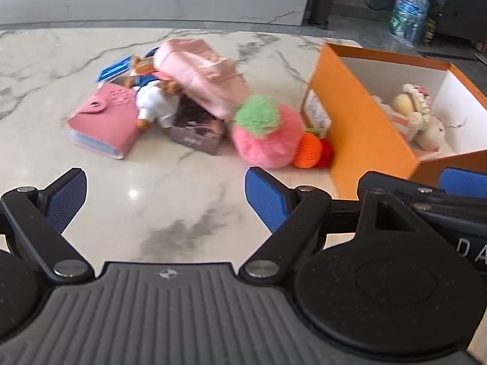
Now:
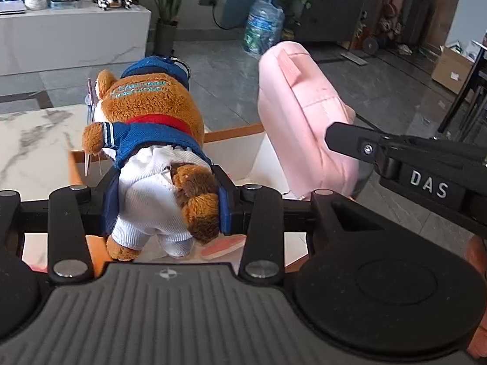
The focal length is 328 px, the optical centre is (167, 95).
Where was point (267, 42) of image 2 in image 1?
[412, 28]
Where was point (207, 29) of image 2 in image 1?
[358, 7]
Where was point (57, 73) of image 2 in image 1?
[220, 25]
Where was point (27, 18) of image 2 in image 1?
out of view
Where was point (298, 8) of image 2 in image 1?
out of view
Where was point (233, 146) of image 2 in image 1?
[427, 76]
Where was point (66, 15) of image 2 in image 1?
out of view
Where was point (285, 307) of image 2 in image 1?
on the gripper
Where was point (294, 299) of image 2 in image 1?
on the gripper
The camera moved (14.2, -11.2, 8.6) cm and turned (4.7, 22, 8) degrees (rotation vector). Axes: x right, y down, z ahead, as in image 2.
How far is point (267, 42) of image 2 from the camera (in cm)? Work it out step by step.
Same point in image 1: (412, 28)
Lens distortion: too large to triangulate
Estimated depth ≈ 227.5 cm
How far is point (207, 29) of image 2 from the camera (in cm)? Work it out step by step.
Same point in image 1: (358, 7)
Lens distortion: too large to triangulate
Estimated depth ≈ 242.0 cm
